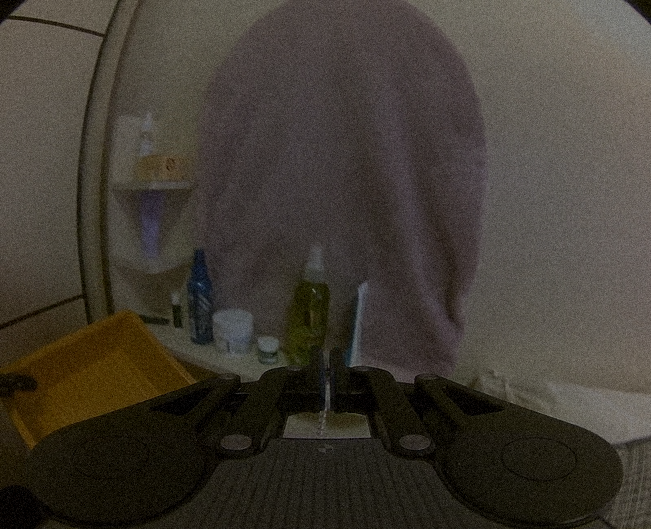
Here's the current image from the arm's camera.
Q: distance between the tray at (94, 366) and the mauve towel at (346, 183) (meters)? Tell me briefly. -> Straight line: 0.463 m.
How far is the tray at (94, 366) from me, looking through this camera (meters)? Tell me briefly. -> 0.352 m from the camera.
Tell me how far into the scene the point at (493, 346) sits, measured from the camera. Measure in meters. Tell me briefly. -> The camera is 0.412 m from the point at (493, 346).
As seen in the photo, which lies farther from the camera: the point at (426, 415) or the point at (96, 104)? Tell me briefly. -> The point at (96, 104) is more distant.
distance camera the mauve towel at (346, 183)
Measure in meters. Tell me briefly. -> It's 0.378 m away.
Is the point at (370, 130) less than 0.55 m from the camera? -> Yes.
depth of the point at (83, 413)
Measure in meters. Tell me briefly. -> It's about 0.291 m away.
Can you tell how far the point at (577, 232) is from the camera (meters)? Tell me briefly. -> About 0.332 m from the camera.
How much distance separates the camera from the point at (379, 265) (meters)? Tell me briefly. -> That's 0.393 m.
